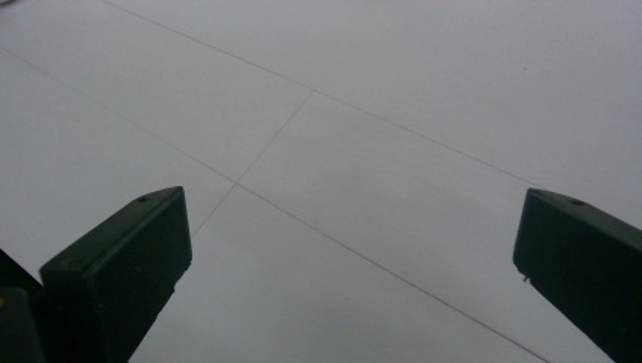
**Question:** What depth would a depth sensor at the camera report for the spot at pixel [267, 218]? Round it. Tell me briefly.
**Answer:** The camera is 8 inches from the spot at pixel [267, 218].

**Question:** Compare the depth of the spot at pixel [476, 348] and the spot at pixel [445, 80]. Which is farther? Tell me briefly.
**Answer:** Farther: the spot at pixel [445, 80]

**Question:** Depth to the spot at pixel [450, 40], please. Round it. Tell me briefly.
**Answer:** Approximately 11 inches.

**Question:** Tell me how far into the scene the spot at pixel [514, 233] sits, measured from the camera. Round it. Tell me briefly.
**Answer:** The spot at pixel [514, 233] sits about 7 inches away.

**Question:** How far apart, point to point, are the spot at pixel [267, 218] and the spot at pixel [473, 315]? Round it. Tell me briefly.
**Answer:** 5 inches or so.

**Question:** The spot at pixel [473, 315] — depth? Round it. Tell me briefly.
**Answer:** Approximately 7 inches.

**Question:** Between the spot at pixel [450, 40] and the spot at pixel [445, 80], what's the distance? Round it. Tell me briefly.
**Answer:** I'd say 2 inches.

**Question:** Using depth, how far is the spot at pixel [514, 233] from the spot at pixel [476, 348]? Round it. Tell me briefly.
**Answer:** Approximately 3 inches.

